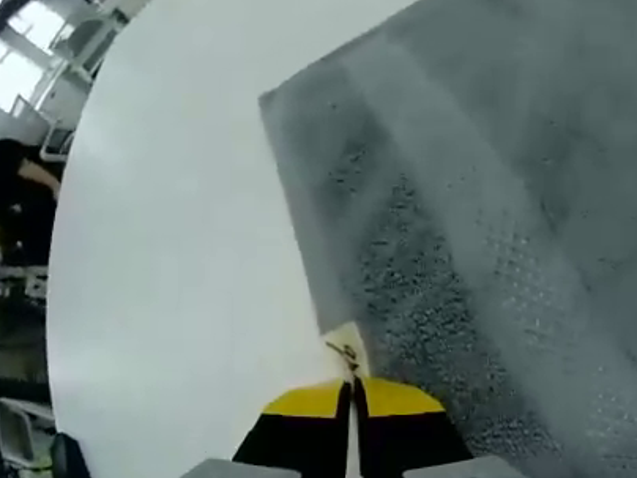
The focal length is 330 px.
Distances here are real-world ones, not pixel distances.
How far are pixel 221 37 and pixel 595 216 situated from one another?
354 millimetres

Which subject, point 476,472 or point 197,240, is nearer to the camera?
point 476,472

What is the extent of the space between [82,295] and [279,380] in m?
0.258

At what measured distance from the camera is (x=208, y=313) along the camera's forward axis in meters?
0.177

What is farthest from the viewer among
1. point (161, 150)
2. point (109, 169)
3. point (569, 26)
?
point (109, 169)

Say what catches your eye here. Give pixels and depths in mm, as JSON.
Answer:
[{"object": "small pale tag", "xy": [342, 347], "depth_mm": 132}, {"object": "towel", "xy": [569, 188], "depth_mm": 101}]

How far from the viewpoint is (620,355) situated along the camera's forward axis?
2.87 inches

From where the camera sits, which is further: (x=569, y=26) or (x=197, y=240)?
(x=197, y=240)

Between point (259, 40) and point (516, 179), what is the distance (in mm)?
241

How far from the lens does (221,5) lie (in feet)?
1.125

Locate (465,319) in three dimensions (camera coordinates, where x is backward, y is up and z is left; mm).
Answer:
(-109, -29, -52)

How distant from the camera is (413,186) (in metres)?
0.137

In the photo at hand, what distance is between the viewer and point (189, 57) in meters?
0.315

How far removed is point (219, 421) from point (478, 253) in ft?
0.489

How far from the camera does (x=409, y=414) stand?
0.261ft

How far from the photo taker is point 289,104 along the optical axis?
0.197m

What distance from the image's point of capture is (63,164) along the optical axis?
1.366 meters

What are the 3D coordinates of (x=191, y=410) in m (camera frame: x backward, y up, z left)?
(-0.163, -0.097, 0.074)
